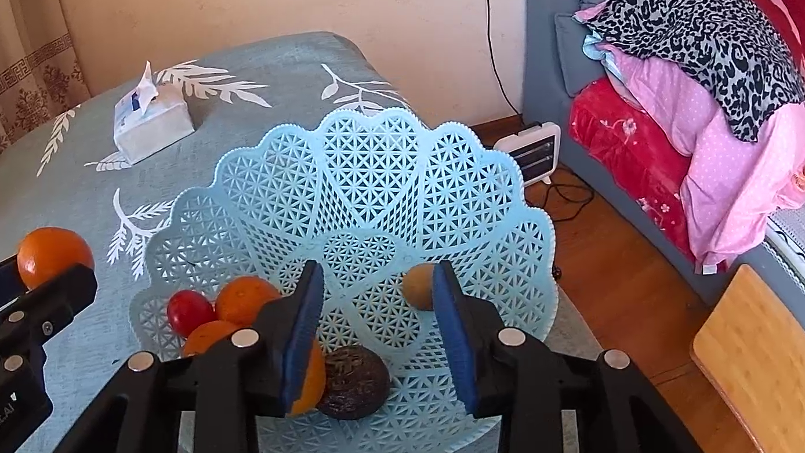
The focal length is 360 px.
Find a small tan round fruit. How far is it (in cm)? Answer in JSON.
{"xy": [419, 279], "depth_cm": 17.9}
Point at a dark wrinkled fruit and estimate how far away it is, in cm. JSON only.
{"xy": [357, 373], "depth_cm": 13.9}
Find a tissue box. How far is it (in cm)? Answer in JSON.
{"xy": [141, 133], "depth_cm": 33.6}
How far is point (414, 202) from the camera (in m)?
0.22
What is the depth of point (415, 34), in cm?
122.8
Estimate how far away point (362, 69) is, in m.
0.46
